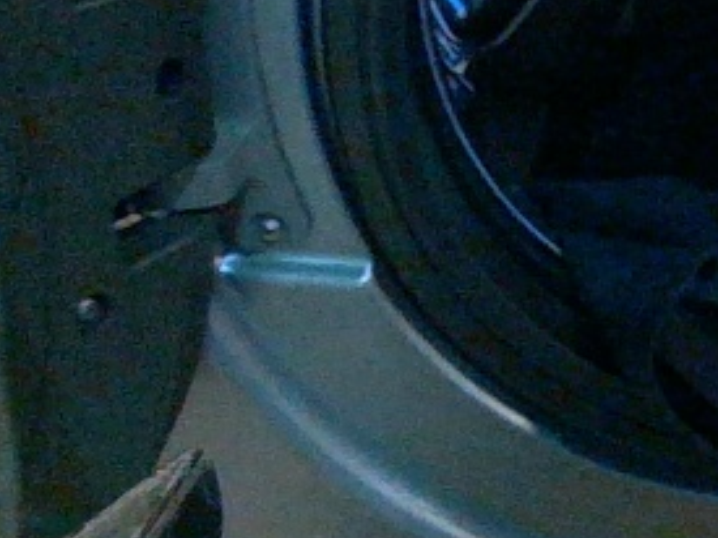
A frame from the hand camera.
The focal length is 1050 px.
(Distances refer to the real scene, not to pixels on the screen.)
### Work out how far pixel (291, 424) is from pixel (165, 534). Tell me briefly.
From pixel (291, 424) to pixel (165, 534) it is 322mm.

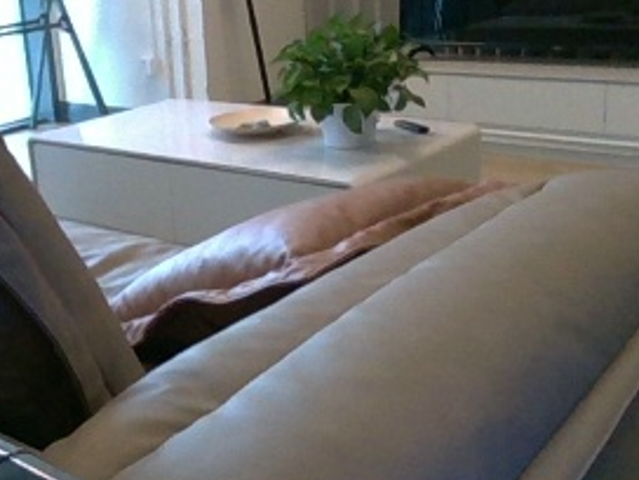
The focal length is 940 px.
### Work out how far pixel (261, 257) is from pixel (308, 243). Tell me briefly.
From pixel (261, 257) to pixel (308, 243) it is 58mm.

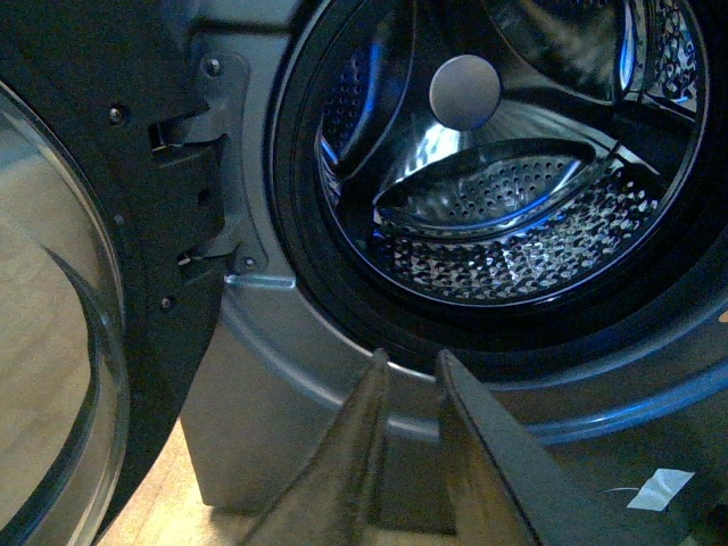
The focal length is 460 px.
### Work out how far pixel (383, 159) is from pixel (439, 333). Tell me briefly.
From pixel (383, 159) to pixel (439, 333) it is 417mm.

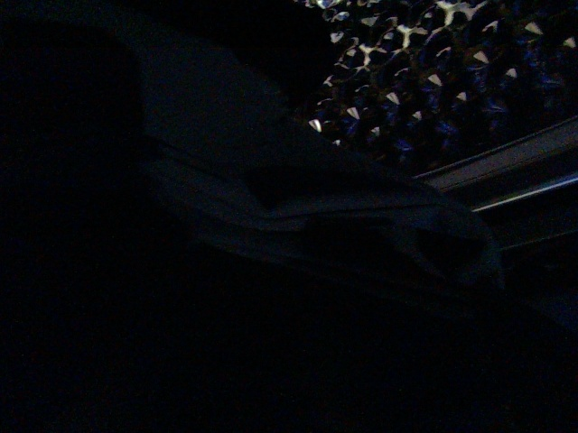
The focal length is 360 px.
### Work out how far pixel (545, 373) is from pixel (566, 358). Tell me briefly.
From pixel (545, 373) to pixel (566, 358) it is 6mm.

